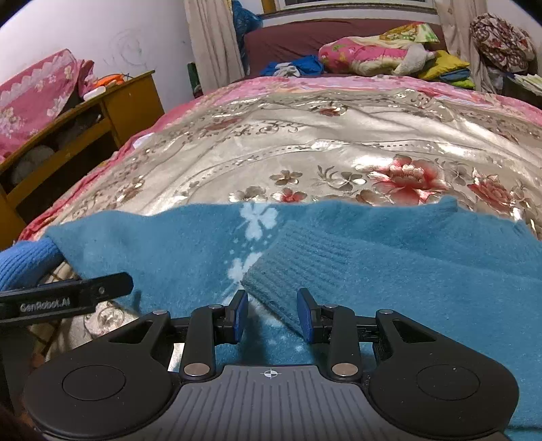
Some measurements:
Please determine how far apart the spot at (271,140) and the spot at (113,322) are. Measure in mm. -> roughly 365 mm
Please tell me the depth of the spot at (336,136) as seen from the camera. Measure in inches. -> roughly 15.7 in
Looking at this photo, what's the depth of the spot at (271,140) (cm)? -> roughly 41.9 cm
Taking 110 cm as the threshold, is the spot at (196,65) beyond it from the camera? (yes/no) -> yes
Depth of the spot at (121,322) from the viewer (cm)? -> roughly 19.2 cm
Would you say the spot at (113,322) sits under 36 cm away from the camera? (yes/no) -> yes
